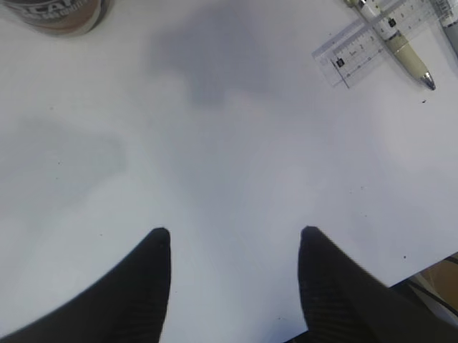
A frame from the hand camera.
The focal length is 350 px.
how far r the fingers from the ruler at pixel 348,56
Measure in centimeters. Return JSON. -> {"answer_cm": 20.1}
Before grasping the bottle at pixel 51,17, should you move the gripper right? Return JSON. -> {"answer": false}
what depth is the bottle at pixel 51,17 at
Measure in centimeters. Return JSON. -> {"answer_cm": 18.7}
